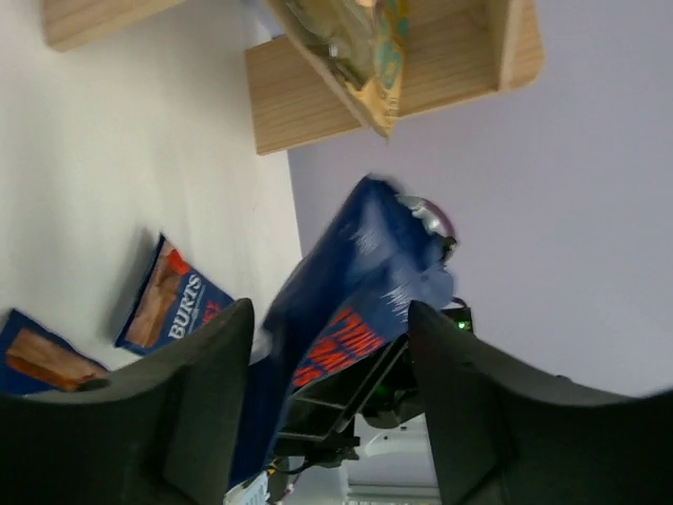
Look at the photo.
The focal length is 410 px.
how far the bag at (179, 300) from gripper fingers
Around 35.4 cm to the bag at (179, 300).

